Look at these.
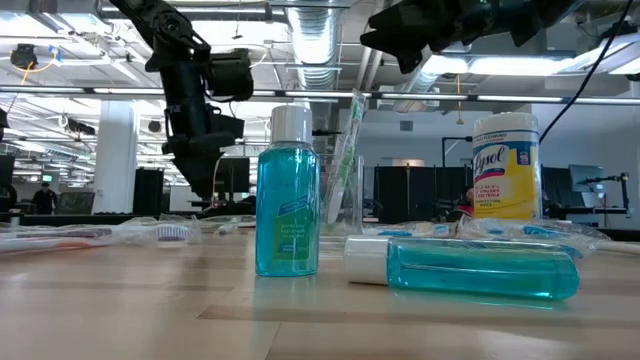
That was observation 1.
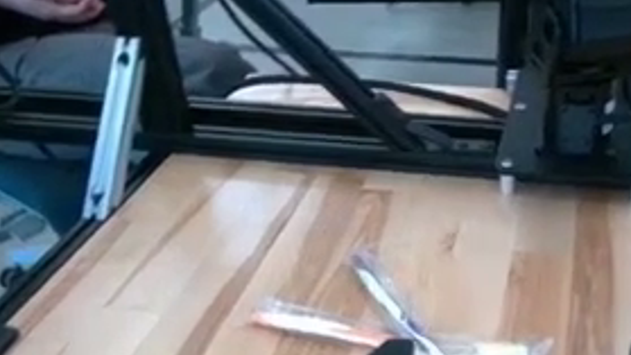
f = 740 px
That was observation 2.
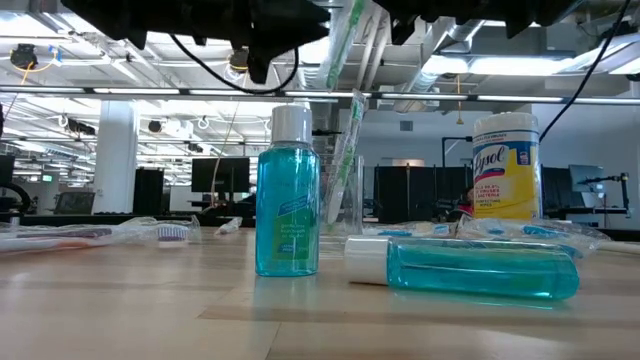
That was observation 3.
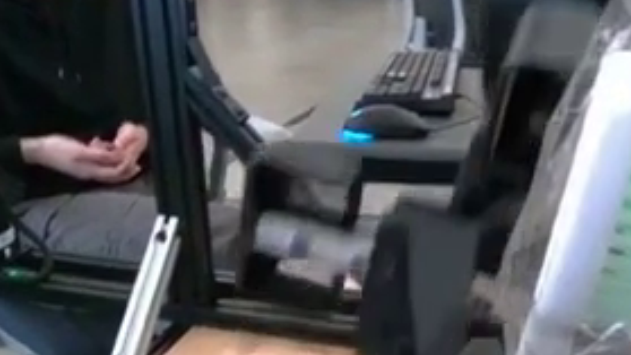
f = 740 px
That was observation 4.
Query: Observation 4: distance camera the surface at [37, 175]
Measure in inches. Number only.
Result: 53.2
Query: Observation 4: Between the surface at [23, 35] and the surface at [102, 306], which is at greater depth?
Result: surface at [23, 35]
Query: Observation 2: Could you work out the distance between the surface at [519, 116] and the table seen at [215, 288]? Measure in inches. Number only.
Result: 11.7
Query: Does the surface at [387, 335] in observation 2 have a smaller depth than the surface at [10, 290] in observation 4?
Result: yep
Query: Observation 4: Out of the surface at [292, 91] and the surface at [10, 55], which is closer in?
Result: surface at [10, 55]
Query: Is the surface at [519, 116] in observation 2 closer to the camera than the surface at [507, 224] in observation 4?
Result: nope
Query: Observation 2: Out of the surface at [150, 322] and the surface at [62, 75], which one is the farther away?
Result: surface at [62, 75]
